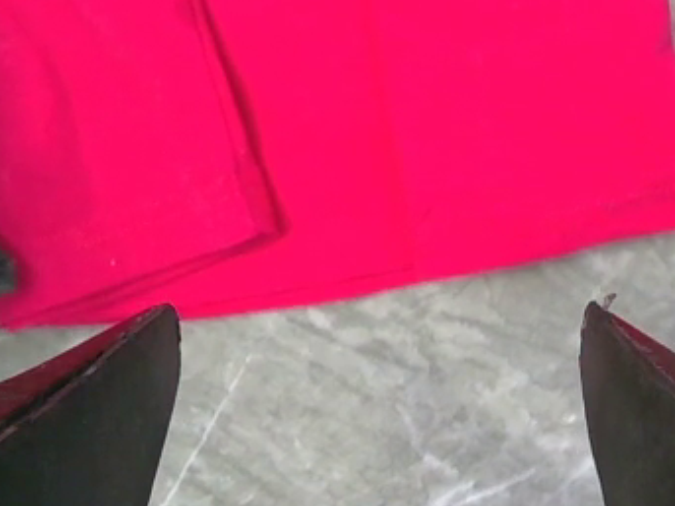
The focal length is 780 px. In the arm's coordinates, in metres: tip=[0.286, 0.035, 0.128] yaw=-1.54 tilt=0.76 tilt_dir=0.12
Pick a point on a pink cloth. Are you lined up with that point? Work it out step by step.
Pink cloth: at (280, 32)
Spot straight below the gripper: (421, 247)
Offset right in the image ≈ -0.048 m
Offset up in the image ≈ 0.072 m
Image right, in the arm's axes = (cos(yaw), sin(yaw)) = (cos(-1.54), sin(-1.54)) = (0.031, -1.000)
Image up, in the arm's axes = (-sin(yaw), cos(yaw)) = (1.000, 0.031)
Move = offset right * image right + offset up * image up = -0.048 * (0.031, -1.000) + 0.072 * (1.000, 0.031) = (0.071, 0.050) m
New position = tip + move = (0.286, 0.035) + (0.071, 0.050) = (0.357, 0.085) m
Distance to move = sqrt(0.071^2 + 0.050^2) = 0.087 m
Lined up (within 0.02 m)? 0.087 >= 0.02, so no
